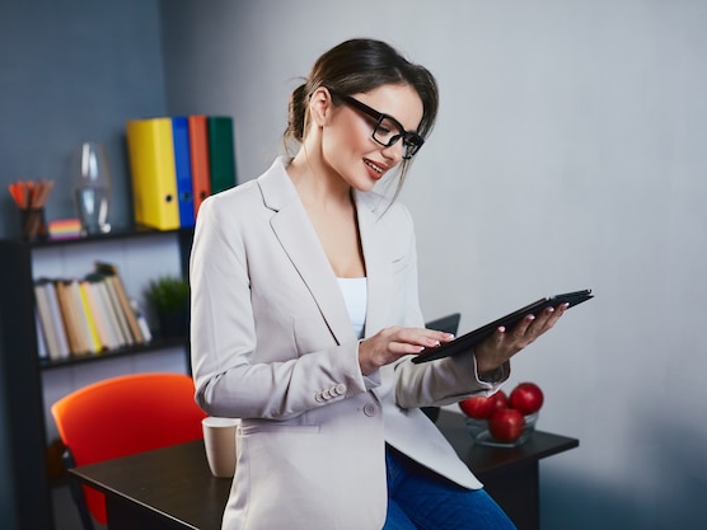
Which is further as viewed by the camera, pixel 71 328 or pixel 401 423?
pixel 71 328

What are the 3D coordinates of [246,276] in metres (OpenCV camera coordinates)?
(-0.19, 0.02, 1.64)

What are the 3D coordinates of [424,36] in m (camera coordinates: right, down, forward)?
(0.21, -0.68, 2.74)

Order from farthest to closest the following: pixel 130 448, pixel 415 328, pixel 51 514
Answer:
pixel 51 514 > pixel 130 448 > pixel 415 328

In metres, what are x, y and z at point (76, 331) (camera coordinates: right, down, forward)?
(-1.04, 0.25, 3.46)

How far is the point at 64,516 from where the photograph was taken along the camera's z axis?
11.9 ft

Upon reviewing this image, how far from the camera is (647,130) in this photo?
218 centimetres

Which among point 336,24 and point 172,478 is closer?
point 172,478

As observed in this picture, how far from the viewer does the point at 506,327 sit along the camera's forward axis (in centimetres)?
154

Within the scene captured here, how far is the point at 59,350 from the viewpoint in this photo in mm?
3432

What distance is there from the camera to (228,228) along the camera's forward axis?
1.63m

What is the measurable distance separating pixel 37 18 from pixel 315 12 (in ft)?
3.97

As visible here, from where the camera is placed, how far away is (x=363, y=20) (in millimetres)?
2949

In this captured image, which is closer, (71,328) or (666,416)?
(666,416)

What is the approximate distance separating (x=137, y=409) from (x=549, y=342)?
122cm

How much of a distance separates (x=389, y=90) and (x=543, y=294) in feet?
3.28

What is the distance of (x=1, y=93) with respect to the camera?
11.6ft

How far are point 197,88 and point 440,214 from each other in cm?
148

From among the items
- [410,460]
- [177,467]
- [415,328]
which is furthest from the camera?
[177,467]

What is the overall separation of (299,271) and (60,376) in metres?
2.27

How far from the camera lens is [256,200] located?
5.53ft

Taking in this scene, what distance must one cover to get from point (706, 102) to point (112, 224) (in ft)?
8.39

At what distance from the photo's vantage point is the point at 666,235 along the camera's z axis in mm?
2157
